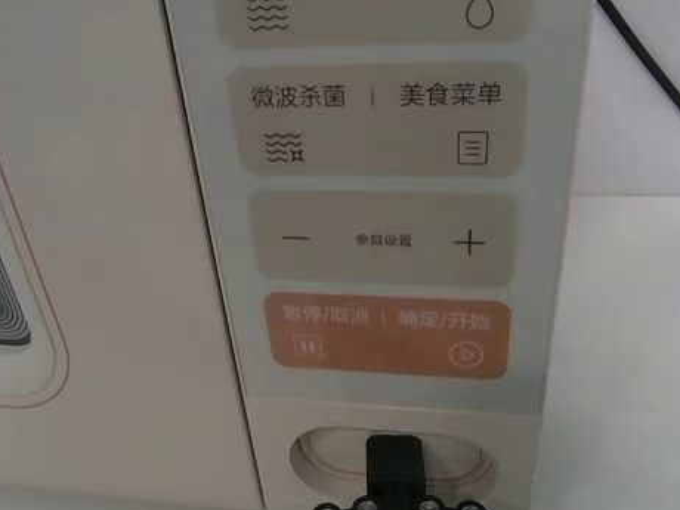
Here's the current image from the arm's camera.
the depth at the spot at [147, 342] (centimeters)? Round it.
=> 16 cm
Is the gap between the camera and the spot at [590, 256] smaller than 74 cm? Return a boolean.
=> true
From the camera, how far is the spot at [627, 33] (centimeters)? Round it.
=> 36 cm
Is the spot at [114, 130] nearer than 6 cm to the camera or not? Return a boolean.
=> false
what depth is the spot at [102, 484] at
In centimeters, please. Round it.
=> 20 cm
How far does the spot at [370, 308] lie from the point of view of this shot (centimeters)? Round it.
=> 14 cm
